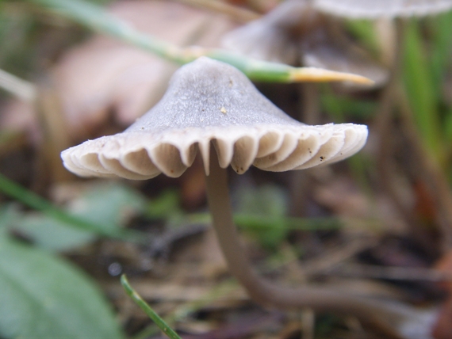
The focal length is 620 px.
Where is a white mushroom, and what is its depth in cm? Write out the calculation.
Location: (238, 146)
Opposite edges: (157, 105), (404, 314)
Size in pixels = sqrt((404 - 157)**2 + (314 - 105)**2) = 324 px
Physical size ~ 3.2 cm
Depth = focal length * physical size / size in pixels = 620 * 3.2 / 324 = 6.1 cm
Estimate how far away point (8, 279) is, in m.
0.073
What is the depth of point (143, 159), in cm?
6.0
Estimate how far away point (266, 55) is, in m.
0.090
